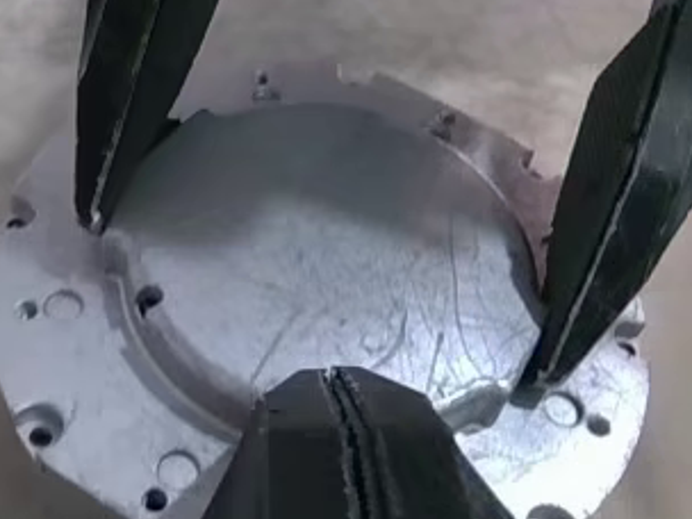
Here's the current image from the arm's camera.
[request] What's the camera's distance to pixel (14, 367)? [m] Number only.
[reply] 0.111
[request] How much is the distance from pixel (599, 454) to pixel (267, 429)? [m] Number only.
[reply] 0.054
[request] Is it pixel (267, 429) or pixel (312, 242) that's farther from the camera?
[reply] pixel (312, 242)
